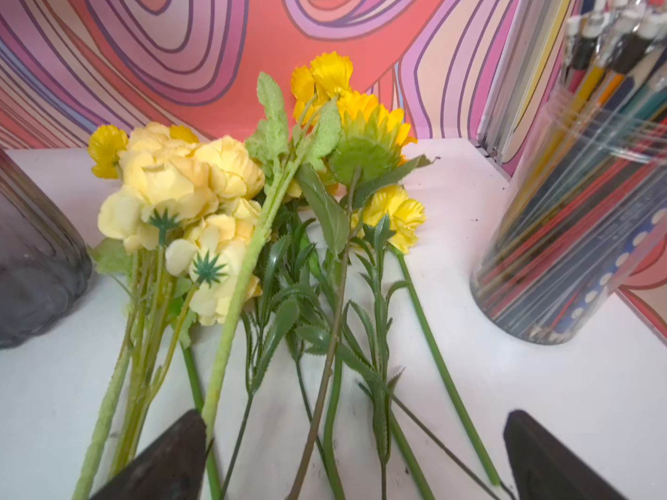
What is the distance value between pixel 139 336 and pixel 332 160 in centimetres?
18.6

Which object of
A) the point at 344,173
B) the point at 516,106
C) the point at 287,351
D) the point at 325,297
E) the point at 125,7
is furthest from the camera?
the point at 516,106

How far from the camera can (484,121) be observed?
1.598 ft

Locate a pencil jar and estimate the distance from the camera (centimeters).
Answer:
(613, 210), 15.3 centimeters

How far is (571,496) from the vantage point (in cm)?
6.6

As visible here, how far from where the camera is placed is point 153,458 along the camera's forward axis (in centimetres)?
7.5

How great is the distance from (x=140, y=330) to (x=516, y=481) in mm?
200

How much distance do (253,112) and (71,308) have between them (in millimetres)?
313

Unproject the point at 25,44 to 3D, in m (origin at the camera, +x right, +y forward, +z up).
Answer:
(-0.353, 0.387, 0.221)

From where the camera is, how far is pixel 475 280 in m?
0.250

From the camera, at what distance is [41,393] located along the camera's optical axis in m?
0.202

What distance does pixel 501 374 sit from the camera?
20.6 cm

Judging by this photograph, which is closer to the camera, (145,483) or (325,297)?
(145,483)

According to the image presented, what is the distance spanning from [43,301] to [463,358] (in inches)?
11.07

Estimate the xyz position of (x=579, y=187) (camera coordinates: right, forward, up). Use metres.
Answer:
(0.128, 0.156, 0.030)

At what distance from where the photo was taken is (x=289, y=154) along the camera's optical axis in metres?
0.238

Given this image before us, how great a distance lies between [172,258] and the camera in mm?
197

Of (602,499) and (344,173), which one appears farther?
(344,173)
